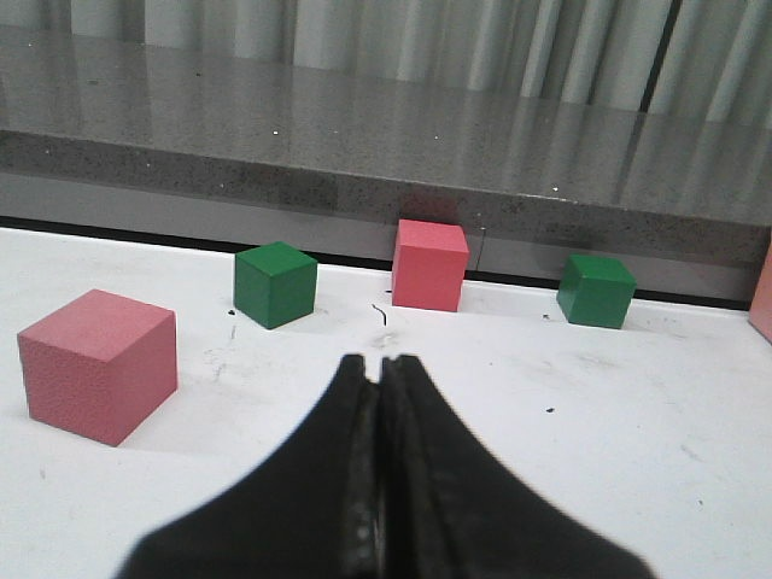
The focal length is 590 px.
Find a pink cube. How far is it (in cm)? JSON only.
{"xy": [97, 363], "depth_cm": 31.5}
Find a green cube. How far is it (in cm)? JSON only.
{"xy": [275, 284], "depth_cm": 45.2}
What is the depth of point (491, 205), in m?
0.559
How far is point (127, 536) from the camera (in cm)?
28.6
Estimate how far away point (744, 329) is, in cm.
57.0
